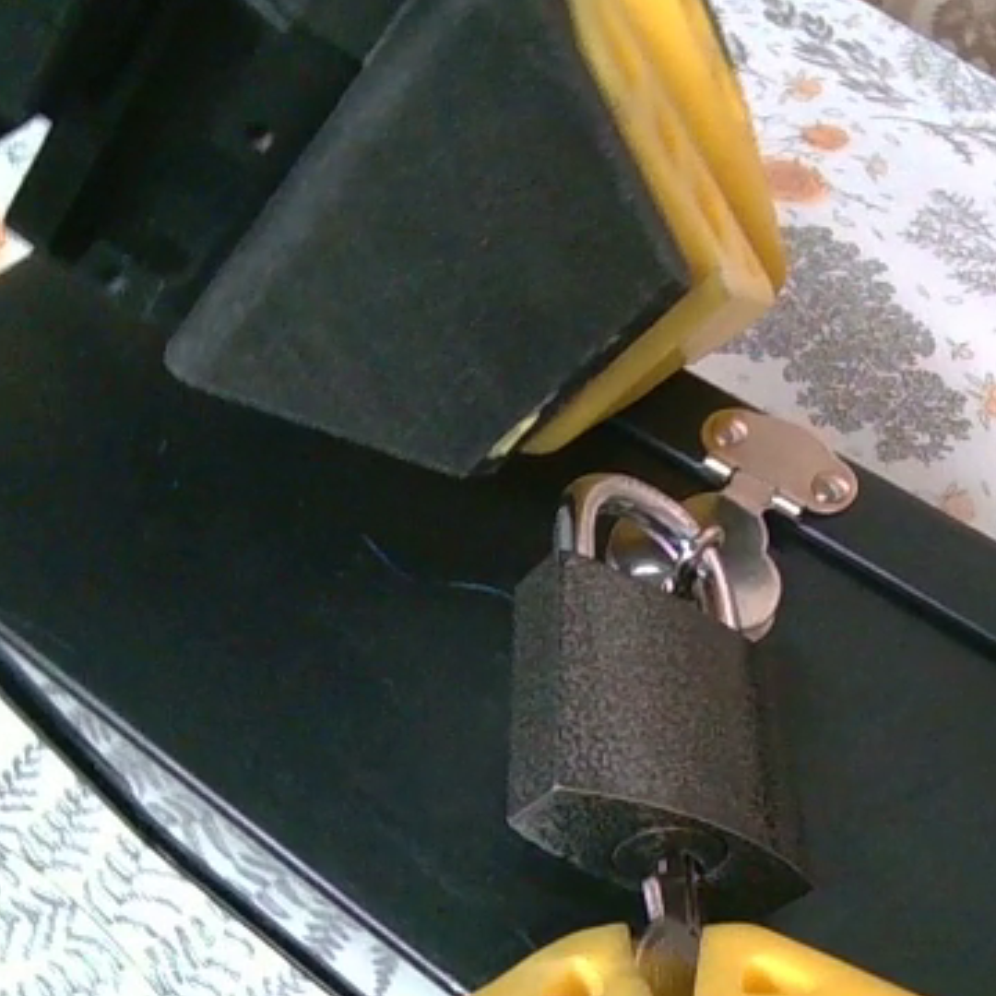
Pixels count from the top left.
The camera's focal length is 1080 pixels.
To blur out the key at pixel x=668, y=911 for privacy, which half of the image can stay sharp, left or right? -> left
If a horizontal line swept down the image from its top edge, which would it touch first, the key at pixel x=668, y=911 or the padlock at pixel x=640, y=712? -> the padlock
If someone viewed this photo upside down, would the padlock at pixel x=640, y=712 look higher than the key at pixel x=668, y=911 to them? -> no
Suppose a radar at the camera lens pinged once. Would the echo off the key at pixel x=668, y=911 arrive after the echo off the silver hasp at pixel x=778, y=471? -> no
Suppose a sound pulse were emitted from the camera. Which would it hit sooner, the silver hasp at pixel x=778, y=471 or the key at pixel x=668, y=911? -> the key
